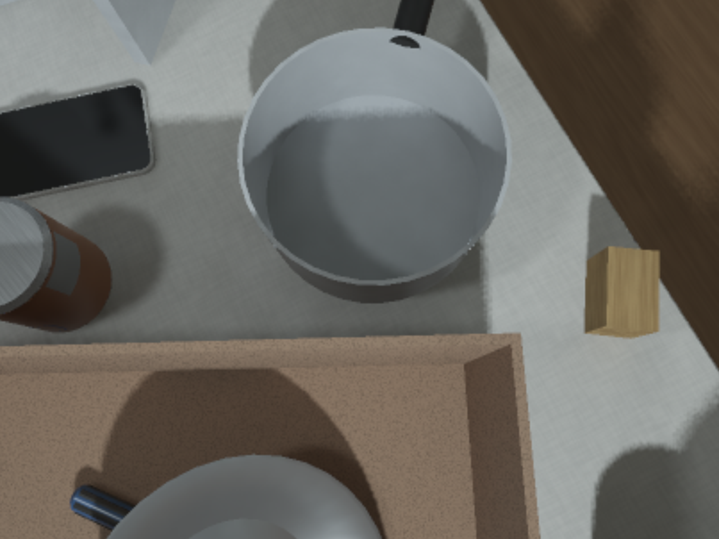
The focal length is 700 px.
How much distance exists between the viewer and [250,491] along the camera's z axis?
436mm

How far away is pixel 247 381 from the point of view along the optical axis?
19.62 inches

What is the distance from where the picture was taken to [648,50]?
1378 mm

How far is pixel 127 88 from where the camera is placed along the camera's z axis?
1.759ft

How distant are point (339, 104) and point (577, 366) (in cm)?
25.8

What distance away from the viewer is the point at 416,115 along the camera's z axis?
533 millimetres

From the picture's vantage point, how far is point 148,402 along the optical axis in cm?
49.6

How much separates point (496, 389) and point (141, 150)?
322 mm

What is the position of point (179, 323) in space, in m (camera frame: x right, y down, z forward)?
(-0.133, 0.040, 0.509)

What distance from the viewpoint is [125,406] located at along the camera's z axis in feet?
1.627

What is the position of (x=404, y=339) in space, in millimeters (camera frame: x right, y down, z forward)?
(21, 33, 336)

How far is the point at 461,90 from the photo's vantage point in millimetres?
472
